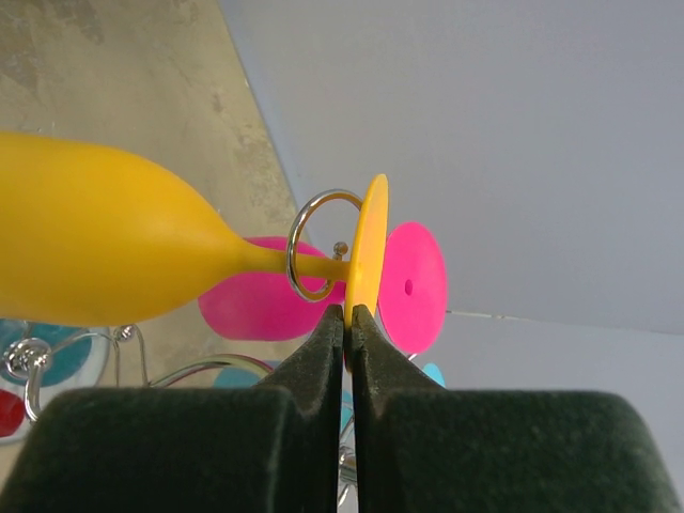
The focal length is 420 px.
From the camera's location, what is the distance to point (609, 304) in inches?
23.60

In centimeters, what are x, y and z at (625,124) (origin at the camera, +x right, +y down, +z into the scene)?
(30.1, -15.0, 45.1)

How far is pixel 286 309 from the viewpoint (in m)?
0.27

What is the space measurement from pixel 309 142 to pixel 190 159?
191mm

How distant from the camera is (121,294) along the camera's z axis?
158 mm

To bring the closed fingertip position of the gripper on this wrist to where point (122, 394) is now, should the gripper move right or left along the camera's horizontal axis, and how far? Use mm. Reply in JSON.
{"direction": "left", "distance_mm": 18}

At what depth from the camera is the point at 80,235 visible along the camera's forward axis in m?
0.15

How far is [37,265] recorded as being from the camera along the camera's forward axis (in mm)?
148

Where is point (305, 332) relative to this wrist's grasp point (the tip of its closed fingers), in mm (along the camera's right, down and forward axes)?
(-29, 32, 138)

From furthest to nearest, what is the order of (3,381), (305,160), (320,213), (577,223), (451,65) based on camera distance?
(320,213) > (305,160) > (577,223) > (451,65) > (3,381)

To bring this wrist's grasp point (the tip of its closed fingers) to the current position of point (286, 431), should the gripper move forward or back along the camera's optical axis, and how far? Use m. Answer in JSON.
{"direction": "back", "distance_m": 0.113}

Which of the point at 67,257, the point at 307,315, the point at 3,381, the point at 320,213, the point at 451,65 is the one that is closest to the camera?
the point at 67,257

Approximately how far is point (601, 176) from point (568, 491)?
1.834 ft

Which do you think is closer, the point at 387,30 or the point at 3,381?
the point at 3,381

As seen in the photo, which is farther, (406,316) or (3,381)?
(3,381)

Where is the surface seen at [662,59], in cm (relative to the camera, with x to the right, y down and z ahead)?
(30.6, -19.8, 40.5)

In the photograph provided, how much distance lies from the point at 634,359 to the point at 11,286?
0.68 metres

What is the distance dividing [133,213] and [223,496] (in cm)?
14.8

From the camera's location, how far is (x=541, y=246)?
587 millimetres

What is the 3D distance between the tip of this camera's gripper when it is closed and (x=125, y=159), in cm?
10.7

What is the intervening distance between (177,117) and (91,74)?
0.10 metres

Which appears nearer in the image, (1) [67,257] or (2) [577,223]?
(1) [67,257]

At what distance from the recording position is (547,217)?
556 millimetres

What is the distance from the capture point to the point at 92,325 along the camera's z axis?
0.17 m

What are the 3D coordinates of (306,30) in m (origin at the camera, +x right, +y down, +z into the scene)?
(-0.054, -0.292, 0.525)

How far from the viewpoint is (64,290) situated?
0.501 ft

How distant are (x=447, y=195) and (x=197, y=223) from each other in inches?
18.99
